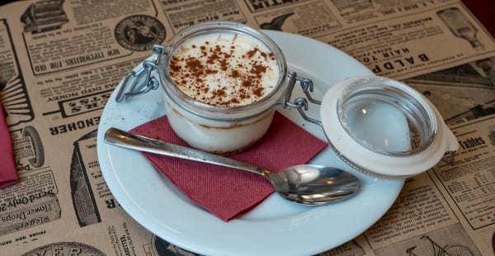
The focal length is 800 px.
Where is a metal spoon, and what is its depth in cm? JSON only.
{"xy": [283, 180], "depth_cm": 43.2}
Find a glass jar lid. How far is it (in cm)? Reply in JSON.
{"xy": [384, 126], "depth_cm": 45.6}
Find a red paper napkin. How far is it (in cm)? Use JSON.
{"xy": [227, 180], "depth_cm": 43.2}
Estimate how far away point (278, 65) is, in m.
0.446
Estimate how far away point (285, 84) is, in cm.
43.1
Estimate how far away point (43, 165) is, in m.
0.449
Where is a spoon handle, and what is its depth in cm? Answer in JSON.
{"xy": [172, 149], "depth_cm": 43.2}
